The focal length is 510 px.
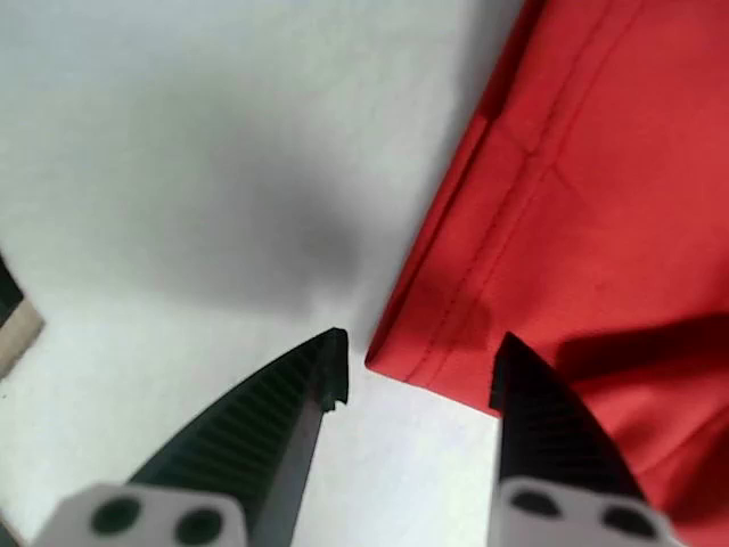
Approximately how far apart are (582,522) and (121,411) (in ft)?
0.393

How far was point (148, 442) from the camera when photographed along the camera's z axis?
0.474 ft

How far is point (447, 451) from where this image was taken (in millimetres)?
146

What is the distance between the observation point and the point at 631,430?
0.418 ft

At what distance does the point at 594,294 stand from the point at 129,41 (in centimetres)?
11.7

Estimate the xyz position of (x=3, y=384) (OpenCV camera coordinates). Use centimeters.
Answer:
(-10.0, 3.0, 13.7)

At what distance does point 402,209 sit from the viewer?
11.8 cm

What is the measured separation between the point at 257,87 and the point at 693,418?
12.9cm

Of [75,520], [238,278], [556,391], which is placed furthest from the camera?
[238,278]

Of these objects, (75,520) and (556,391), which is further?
(556,391)

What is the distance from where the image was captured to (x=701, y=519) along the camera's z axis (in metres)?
0.135

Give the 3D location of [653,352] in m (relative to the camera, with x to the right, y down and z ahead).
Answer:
(0.070, 0.020, 0.131)

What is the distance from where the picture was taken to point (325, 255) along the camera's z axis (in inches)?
4.82

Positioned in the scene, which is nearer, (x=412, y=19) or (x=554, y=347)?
(x=412, y=19)

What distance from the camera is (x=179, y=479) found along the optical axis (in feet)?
0.273

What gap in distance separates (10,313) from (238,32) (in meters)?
0.090

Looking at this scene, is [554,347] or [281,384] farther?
[554,347]

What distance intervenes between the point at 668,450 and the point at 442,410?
57mm

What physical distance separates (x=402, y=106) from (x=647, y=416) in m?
0.094

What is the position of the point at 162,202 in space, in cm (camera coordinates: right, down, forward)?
(-4.9, -1.6, 11.7)

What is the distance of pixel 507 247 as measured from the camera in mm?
121

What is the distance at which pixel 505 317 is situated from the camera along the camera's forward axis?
129 mm

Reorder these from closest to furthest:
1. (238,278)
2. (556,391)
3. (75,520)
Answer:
1. (75,520)
2. (556,391)
3. (238,278)
